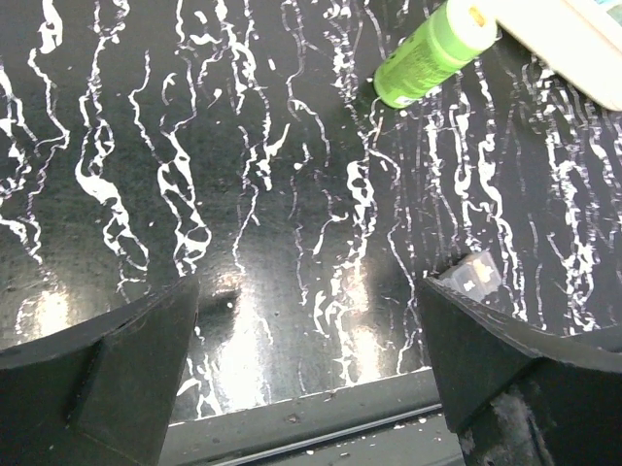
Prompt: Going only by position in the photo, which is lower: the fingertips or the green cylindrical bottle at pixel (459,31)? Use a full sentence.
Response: In the photo, the fingertips appear lower than the green cylindrical bottle at pixel (459,31).

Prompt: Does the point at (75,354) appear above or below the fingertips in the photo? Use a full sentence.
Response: The point at (75,354) appears below the fingertips in the photo.

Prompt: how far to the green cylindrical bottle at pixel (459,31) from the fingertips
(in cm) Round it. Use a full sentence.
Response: Measured from the fingertips, the green cylindrical bottle at pixel (459,31) is 25 cm away.

